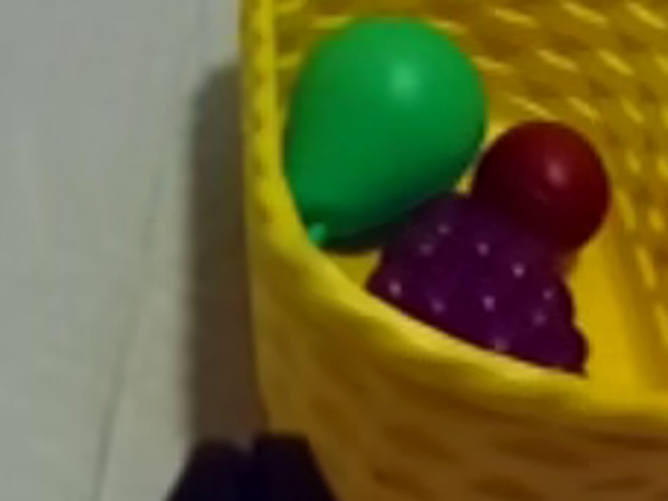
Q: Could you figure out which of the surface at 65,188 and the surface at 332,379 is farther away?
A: the surface at 65,188
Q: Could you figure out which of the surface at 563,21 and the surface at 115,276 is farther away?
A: the surface at 563,21
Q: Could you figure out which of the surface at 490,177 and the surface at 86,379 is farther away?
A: the surface at 490,177
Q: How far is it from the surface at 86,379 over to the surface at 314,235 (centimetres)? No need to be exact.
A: roughly 9 cm
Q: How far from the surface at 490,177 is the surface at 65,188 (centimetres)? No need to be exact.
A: roughly 14 cm
